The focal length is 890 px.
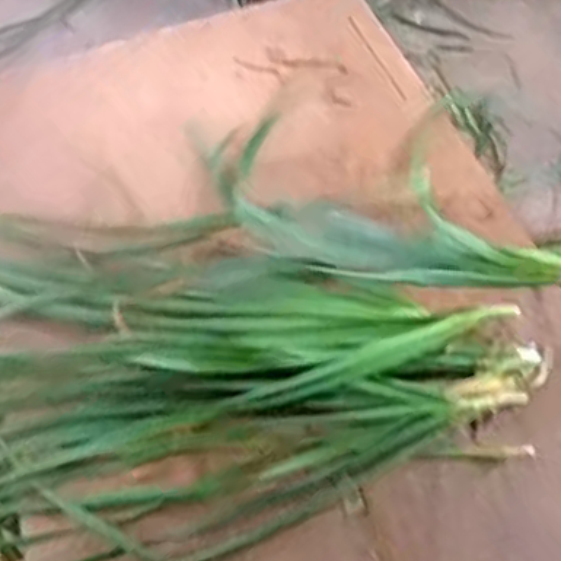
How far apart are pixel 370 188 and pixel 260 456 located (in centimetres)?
21.0

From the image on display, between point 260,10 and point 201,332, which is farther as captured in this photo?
point 260,10

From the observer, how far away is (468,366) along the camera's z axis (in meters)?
0.520

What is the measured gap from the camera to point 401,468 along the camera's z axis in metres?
0.496

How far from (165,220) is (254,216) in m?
0.066

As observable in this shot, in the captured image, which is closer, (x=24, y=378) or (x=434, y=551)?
(x=434, y=551)

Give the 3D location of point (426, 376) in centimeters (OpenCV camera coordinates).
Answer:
(8.4, 5.5, 51.6)

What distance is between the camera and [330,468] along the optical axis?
1.636 ft

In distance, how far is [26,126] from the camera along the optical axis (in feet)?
2.336

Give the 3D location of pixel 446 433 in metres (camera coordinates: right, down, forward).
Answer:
(0.091, 0.083, 0.494)

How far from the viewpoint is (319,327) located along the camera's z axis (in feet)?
1.757

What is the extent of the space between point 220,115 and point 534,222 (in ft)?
1.753

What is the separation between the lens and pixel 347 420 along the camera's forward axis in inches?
19.98

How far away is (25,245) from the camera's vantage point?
617 millimetres

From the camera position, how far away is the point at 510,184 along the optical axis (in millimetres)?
1114

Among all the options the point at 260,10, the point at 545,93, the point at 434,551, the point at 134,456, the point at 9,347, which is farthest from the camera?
the point at 545,93

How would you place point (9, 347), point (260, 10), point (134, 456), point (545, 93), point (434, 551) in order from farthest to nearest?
point (545, 93) → point (260, 10) → point (9, 347) → point (134, 456) → point (434, 551)

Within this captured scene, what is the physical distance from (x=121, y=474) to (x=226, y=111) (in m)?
0.302

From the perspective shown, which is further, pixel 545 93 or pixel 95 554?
pixel 545 93

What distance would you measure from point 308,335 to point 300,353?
13 mm

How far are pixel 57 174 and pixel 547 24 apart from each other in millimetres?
842

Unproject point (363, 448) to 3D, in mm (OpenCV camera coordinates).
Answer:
(46, 92, 501)

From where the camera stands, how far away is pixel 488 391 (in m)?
0.500
